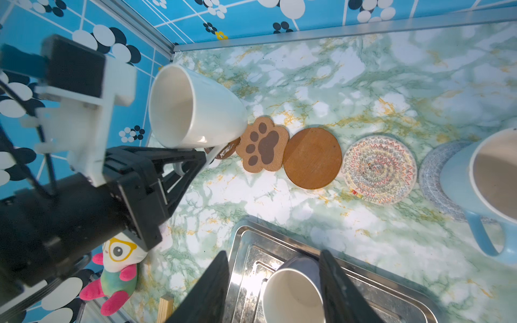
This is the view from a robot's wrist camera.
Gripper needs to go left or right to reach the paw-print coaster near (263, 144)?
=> left
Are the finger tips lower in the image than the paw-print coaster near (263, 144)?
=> yes
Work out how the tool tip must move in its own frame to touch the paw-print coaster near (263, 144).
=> 1.3 cm left; 6.1 cm down; 29.8 cm forward
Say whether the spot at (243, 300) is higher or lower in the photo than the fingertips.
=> lower
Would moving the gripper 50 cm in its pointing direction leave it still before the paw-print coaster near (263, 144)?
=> no
